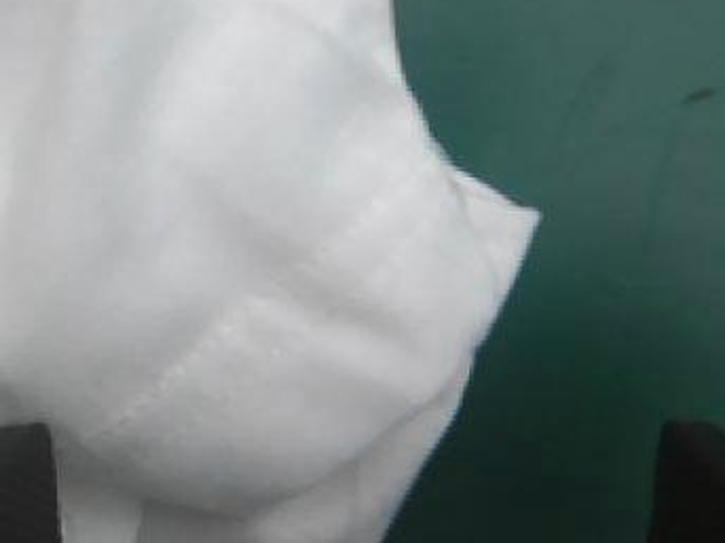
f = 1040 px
Looking at this wrist-camera photo, should the end effector go up or down to be pointed right at the cloth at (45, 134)?
up

What forward advance puts the fingertips level with the cloth, in centimeters?
1.2 cm

how far left-right is the cloth relative to the hand
(in centimeters)
left by 3.4 cm

